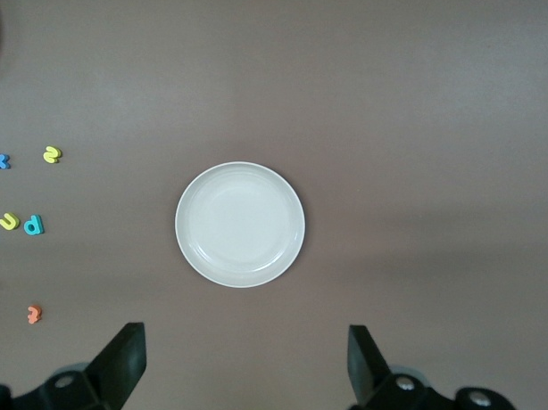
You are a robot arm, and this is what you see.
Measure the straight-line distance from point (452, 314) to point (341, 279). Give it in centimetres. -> 19.6
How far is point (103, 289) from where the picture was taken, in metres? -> 0.577
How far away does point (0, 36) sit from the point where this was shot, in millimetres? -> 511
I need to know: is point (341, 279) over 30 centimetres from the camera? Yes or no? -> yes
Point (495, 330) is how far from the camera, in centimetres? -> 56.9
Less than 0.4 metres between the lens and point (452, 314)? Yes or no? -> no
